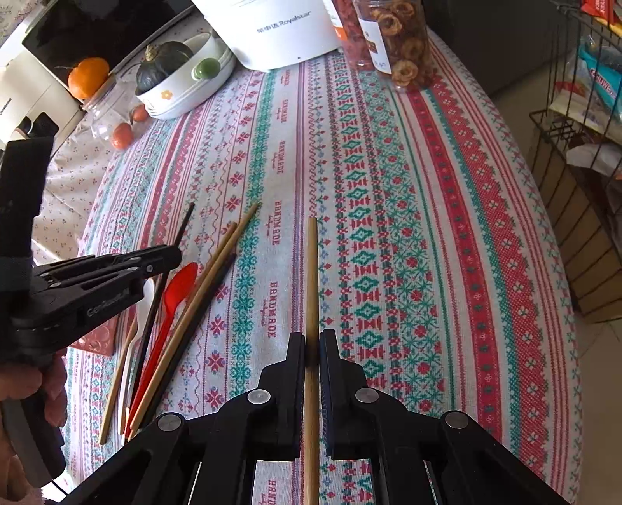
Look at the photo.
Input: Determine whether the red spoon @ (175,299) or pixel (453,401) is closer to the camera.
Output: pixel (453,401)
Input: how far away is pixel (309,24) from the camera in this shot
[mm] Leave out the unit.
Output: 245
Input: From this vantage point, how far off is pixel (480,265) in mm? Leave out the unit.
Output: 156
Input: distance from camera to pixel (535,270) in mm? Leave out the unit.
Output: 137
Input: From the red spoon @ (175,299), how far is pixel (309,24) in mm? Leave out the unit.
Output: 326
